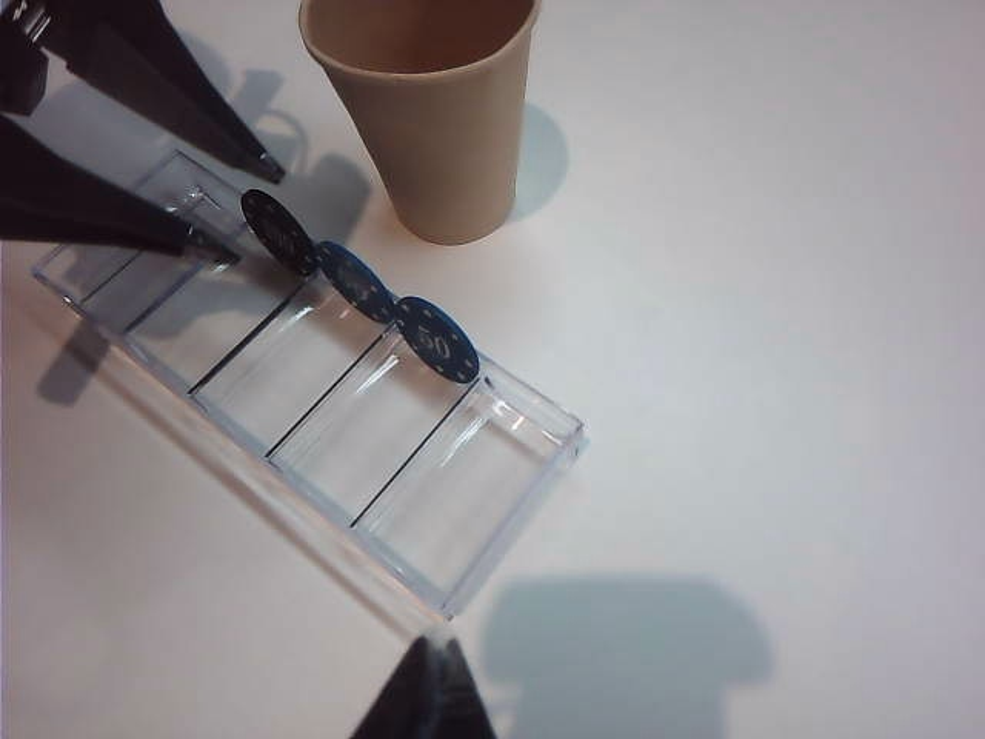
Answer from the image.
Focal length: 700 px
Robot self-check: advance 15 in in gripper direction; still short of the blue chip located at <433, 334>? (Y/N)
N
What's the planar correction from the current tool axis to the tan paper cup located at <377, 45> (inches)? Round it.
Move the gripper 2 in to the left and 2 in up.
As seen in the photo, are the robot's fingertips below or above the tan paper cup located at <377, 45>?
In the photo, the robot's fingertips are below the tan paper cup located at <377, 45>.
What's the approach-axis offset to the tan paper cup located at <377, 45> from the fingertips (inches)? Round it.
8 in or so.
